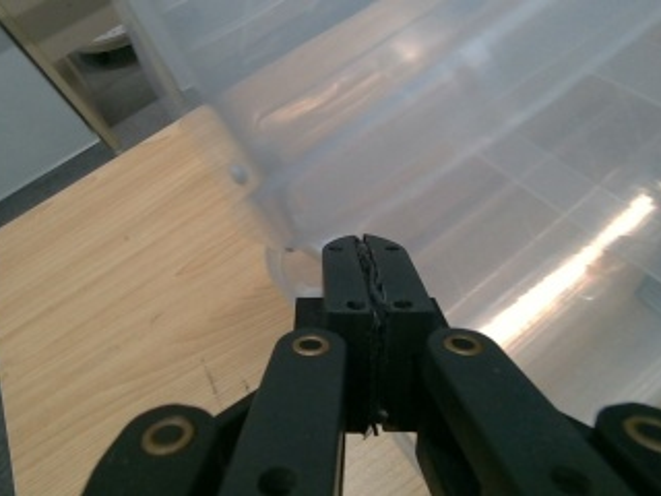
Looking at this photo, what's the depth of pixel (102, 449)? Answer in a sentence.
=> Pixel (102, 449) is at a depth of 29.9 cm.
Looking at this photo, what's the depth of pixel (143, 375)? Answer in a sentence.
=> Pixel (143, 375) sits 32.2 cm from the camera.
How much distance separates the camera from pixel (87, 366)? Answer in a sentence.
=> The distance from the camera to pixel (87, 366) is 33.4 cm.
Camera-to-pixel (32, 337) range? Answer in a sentence.
=> The camera's distance to pixel (32, 337) comes out to 35.9 cm.
What's the camera-distance offset of pixel (158, 110) beyond pixel (110, 230)? Answer in a sentence.
=> The front-to-back separation from pixel (110, 230) back to pixel (158, 110) is 112.3 cm.
From this vantage point, how far off is pixel (358, 339)? Answer in a sentence.
=> From the lens, pixel (358, 339) is about 8.1 cm away.
